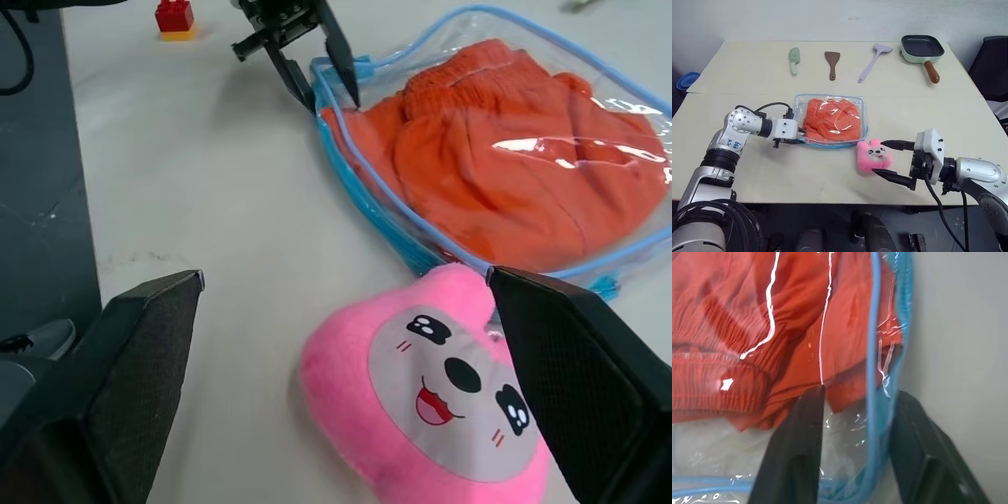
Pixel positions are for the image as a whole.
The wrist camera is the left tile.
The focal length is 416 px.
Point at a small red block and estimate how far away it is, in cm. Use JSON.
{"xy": [172, 18], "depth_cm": 39.4}
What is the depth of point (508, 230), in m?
0.22
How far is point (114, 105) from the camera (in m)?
0.34
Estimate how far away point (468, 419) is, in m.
0.13
